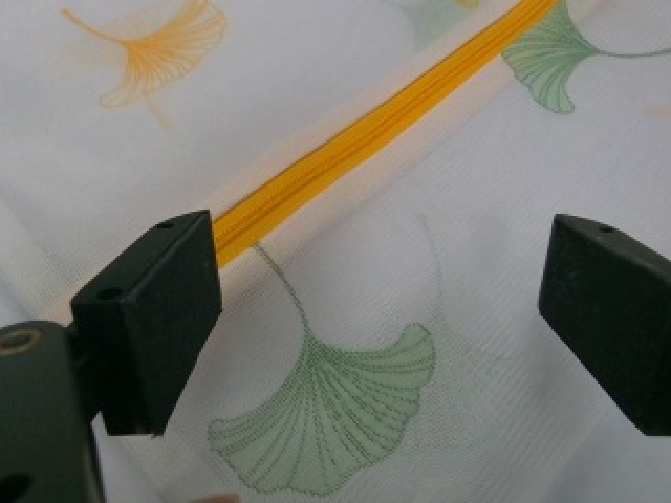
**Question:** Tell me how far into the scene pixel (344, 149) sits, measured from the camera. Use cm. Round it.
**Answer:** 14 centimeters

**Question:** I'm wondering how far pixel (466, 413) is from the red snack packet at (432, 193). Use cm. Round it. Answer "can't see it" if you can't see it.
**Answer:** can't see it

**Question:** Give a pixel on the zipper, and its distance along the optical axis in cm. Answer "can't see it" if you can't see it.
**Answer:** (368, 130), 14 centimeters

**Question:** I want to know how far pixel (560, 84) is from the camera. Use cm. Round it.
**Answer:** 15 centimeters

